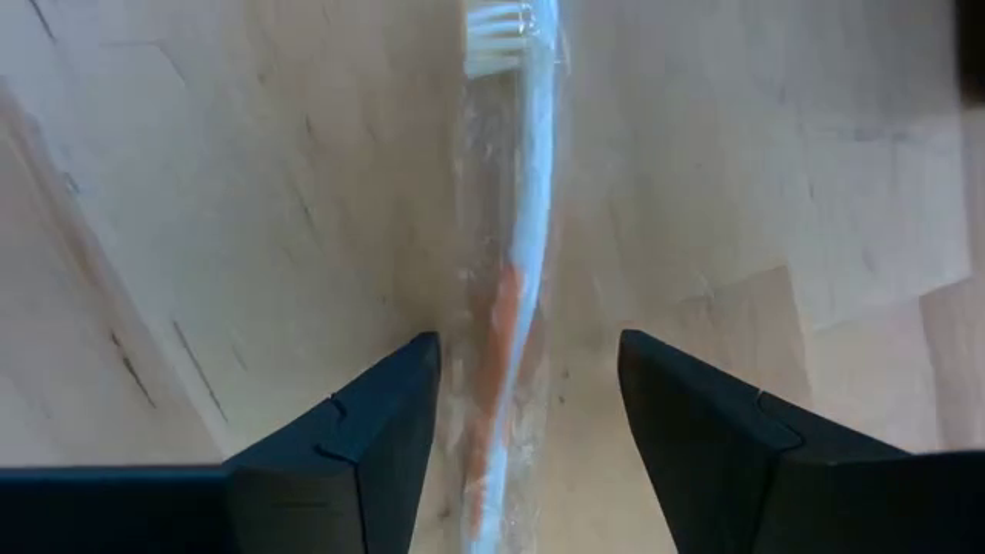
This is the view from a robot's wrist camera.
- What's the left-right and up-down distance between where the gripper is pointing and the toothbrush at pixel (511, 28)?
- 1 cm left and 6 cm up
